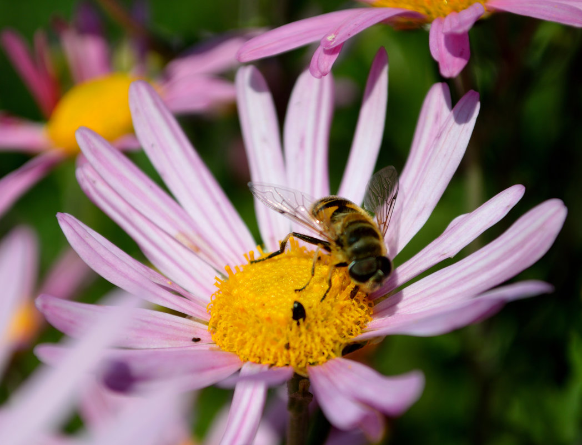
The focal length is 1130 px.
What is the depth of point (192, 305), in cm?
13.8
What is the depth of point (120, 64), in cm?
19.5
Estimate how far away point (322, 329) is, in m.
0.128
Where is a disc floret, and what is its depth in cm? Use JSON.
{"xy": [282, 309], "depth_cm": 13.1}
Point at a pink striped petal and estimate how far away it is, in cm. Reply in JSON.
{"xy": [483, 264], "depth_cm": 11.9}
